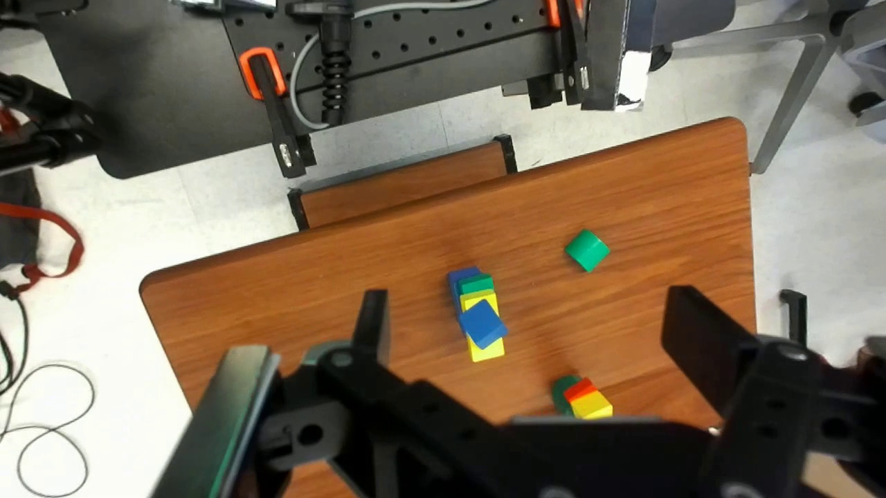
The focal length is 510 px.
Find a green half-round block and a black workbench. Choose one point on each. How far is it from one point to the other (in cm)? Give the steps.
Green half-round block: at (588, 250), depth: about 50.5 cm
Black workbench: at (415, 79), depth: about 46.0 cm
Offset across the image: about 22.9 cm
Depth offset = 50.5 - 46.0 = 4.5 cm
Straight-line distance = sqrt(offset across the image^2 + depth offset^2) = sqrt(22.9^2 + 4.5^2) = 23.3 cm
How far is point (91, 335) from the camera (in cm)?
121.3
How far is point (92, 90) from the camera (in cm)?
42.2
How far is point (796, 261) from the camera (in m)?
1.562
